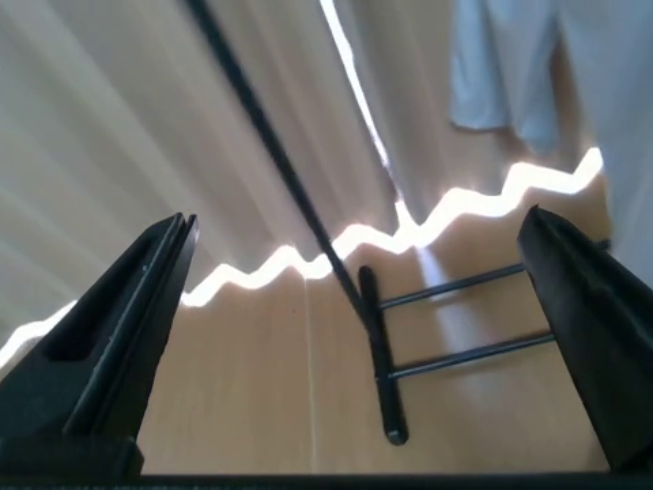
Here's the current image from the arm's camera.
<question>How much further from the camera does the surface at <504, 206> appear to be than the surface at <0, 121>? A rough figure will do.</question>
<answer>Estimated 22 centimetres.</answer>
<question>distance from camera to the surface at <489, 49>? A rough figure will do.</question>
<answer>It's roughly 71 centimetres from the lens.</answer>
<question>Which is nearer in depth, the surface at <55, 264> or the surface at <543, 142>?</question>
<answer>The surface at <543, 142>.</answer>
